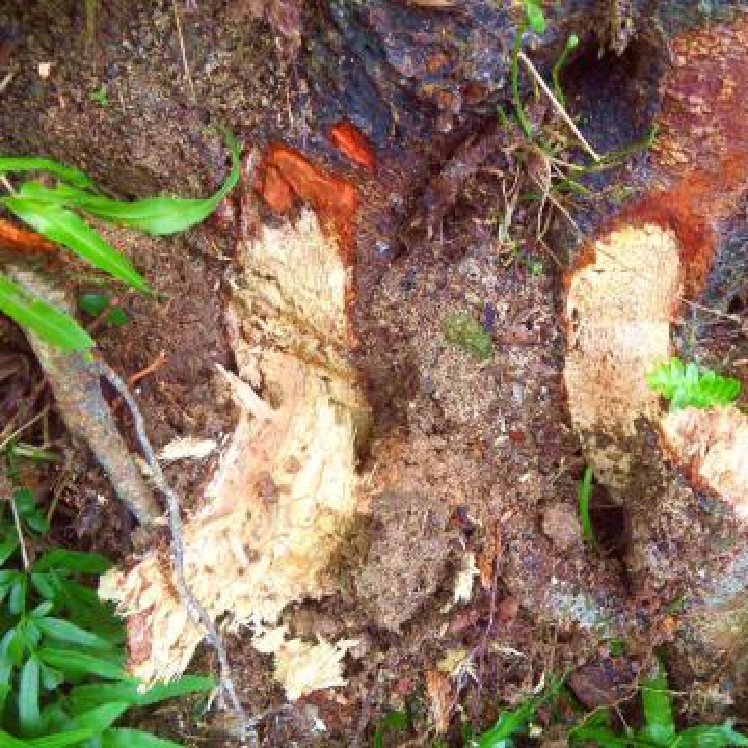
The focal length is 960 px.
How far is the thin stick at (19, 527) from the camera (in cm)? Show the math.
Edge pixels: (12, 495), (28, 569)
Actual size ≈ 5.4 cm
Apparent size = √((28 − 12)² + (569 − 495)²) = 76 px
Distance = focal length × actual size / apparent size = 960 × 5.4 / 76 = 68.2 cm
